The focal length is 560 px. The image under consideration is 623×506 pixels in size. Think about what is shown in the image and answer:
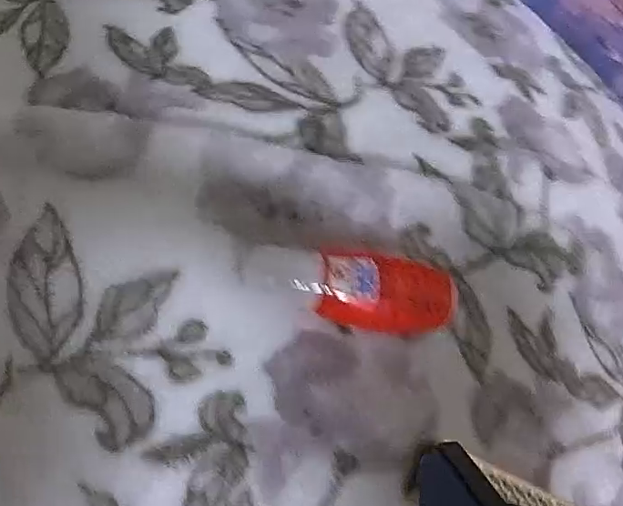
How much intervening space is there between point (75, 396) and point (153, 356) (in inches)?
1.10

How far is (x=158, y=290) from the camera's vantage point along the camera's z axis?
176mm

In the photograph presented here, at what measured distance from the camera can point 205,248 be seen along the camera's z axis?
187 millimetres

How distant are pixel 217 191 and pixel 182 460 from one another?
0.09 meters

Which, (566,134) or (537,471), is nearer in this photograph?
(537,471)

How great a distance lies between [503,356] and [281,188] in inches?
4.46

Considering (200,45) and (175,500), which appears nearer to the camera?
(175,500)

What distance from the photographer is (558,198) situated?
0.27 m

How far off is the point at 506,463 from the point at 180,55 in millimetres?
209

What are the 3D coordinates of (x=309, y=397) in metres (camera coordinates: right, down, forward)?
(0.000, 0.048, 0.183)

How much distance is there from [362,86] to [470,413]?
0.477ft

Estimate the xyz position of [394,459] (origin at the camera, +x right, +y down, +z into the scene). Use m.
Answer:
(0.031, 0.072, 0.187)

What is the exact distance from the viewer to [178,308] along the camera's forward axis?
0.580 feet

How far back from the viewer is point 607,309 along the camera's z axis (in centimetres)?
25.1

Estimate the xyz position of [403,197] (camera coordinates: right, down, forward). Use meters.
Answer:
(0.037, -0.022, 0.217)

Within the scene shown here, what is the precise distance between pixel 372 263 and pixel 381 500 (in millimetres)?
82

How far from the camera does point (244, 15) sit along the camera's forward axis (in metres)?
0.23

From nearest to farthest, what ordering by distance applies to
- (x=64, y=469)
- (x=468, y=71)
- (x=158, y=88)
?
1. (x=64, y=469)
2. (x=158, y=88)
3. (x=468, y=71)

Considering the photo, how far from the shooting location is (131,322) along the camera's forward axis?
169 millimetres

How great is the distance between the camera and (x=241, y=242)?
7.63 inches

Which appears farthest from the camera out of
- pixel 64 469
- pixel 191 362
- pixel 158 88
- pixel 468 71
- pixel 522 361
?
pixel 468 71

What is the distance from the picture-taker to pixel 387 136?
0.24 meters

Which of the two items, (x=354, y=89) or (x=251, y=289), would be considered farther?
(x=354, y=89)
